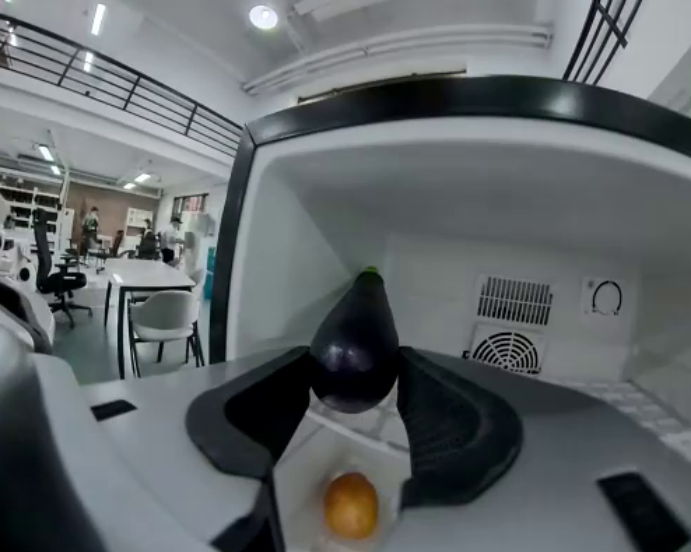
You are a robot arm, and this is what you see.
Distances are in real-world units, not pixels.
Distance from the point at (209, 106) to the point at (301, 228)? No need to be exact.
Roughly 5051 mm.
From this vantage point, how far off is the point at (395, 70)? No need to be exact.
The point at (395, 70) sits about 2612 mm away.
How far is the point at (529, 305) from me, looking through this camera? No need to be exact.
Around 194 mm.
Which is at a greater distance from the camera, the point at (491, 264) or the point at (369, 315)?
That's the point at (491, 264).
